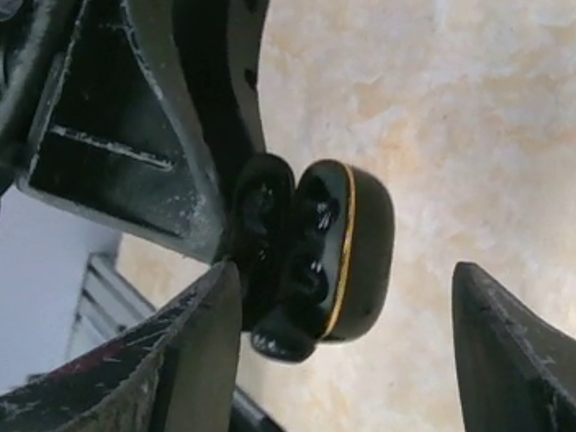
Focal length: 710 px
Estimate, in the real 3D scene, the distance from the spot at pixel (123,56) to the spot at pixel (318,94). 29.1cm
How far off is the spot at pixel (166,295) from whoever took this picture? 67.7cm
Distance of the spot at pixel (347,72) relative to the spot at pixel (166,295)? 29.6cm
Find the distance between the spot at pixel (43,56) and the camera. 24.1cm
